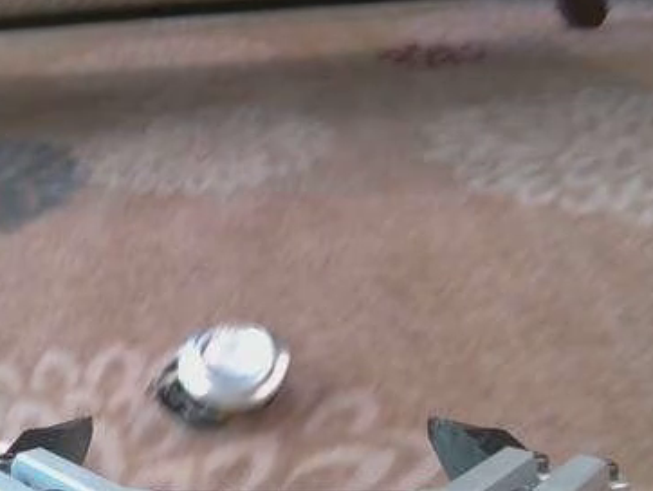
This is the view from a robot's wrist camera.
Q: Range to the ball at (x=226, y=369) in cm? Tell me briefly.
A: Its depth is about 42.4 centimeters.
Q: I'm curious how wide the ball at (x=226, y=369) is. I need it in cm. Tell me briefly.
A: About 7.6 centimeters across.
